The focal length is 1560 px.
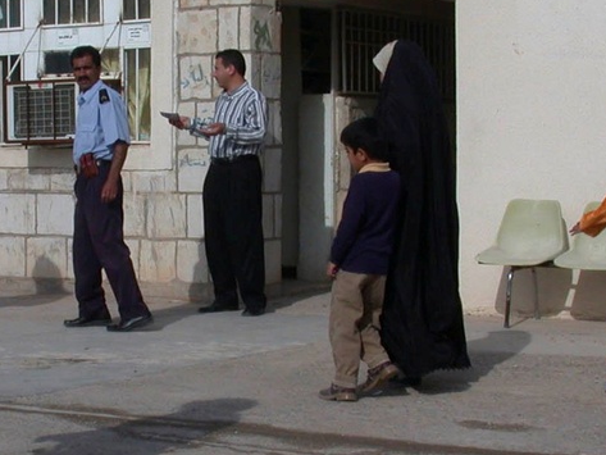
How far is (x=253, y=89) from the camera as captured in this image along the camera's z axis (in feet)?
33.9

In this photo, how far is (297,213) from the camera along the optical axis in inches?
480

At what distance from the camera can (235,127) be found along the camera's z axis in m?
10.2

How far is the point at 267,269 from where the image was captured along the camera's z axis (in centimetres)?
1134

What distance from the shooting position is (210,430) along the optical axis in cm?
660

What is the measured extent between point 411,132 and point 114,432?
6.57 ft

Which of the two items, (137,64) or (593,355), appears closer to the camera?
(593,355)

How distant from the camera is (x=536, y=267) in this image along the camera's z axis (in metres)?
10.0

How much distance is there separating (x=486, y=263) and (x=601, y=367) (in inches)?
64.8

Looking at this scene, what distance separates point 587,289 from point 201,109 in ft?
9.74

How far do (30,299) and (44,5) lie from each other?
2246 mm

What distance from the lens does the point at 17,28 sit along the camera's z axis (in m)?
11.9

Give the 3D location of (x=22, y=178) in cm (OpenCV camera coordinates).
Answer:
(-214, -37, 1183)

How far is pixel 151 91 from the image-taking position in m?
11.3

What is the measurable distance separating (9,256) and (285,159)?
2.25 meters

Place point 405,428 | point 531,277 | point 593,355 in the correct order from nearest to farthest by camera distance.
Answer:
point 405,428
point 593,355
point 531,277

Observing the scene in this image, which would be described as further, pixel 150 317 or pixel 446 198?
pixel 150 317

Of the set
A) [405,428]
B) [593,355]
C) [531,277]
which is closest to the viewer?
[405,428]

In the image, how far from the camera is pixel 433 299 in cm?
737

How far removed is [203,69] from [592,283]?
3.11m

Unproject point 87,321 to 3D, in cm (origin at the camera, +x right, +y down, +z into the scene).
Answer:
(-137, 60, 988)

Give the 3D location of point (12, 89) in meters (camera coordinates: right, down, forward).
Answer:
(-2.22, -1.06, 11.80)
